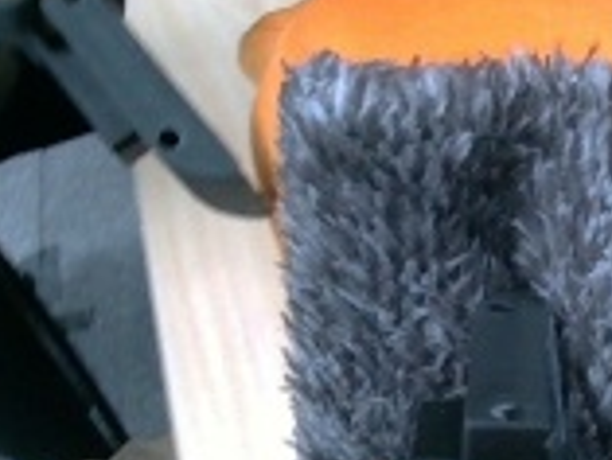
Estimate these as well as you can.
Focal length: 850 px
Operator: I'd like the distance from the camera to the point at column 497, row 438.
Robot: 6.3 centimetres
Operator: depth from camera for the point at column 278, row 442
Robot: 23.2 centimetres
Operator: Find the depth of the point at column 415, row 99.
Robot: 8.5 centimetres
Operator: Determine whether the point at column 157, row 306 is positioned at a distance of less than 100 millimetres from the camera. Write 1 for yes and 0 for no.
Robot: 0
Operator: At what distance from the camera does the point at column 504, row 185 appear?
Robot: 8.5 centimetres
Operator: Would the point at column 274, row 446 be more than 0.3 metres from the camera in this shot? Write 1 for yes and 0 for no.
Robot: 0
